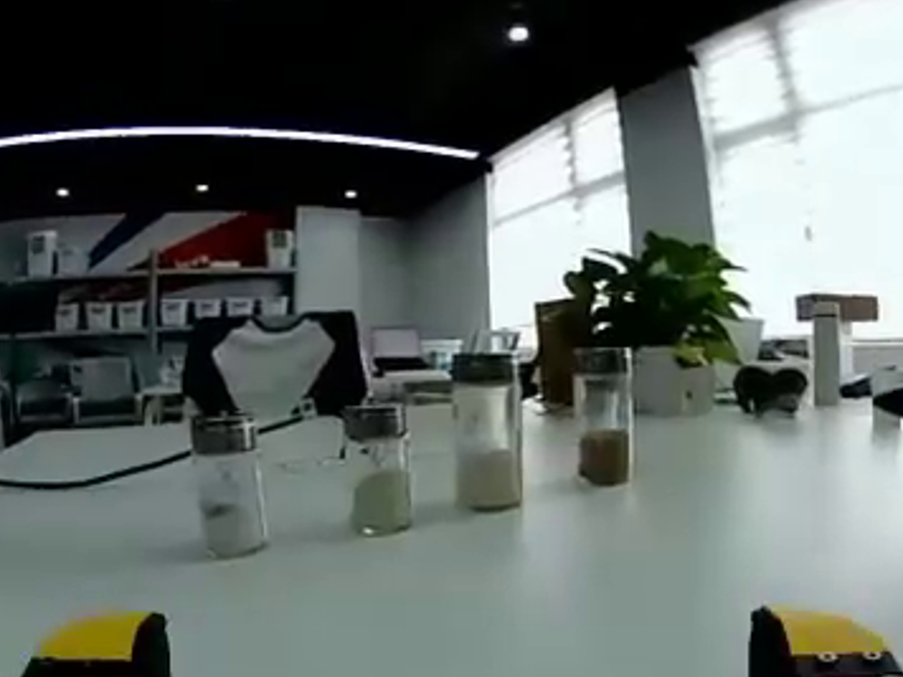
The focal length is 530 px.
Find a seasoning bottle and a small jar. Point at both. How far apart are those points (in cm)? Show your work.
Seasoning bottle: pixel (483, 376), depth ~ 40.2 cm
Small jar: pixel (224, 439), depth ~ 30.2 cm
Gap in the image plane ~ 16.5 cm
Depth gap = 40.2 - 30.2 = 10.0 cm
Distance = sqrt(gap in the image plane**2 + depth gap**2) = sqrt(16.5**2 + 10.0**2) = 19.3 cm
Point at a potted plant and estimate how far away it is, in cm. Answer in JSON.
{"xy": [663, 305], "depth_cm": 98.9}
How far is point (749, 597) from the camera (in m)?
0.223
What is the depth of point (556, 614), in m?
0.233
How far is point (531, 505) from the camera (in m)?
0.422
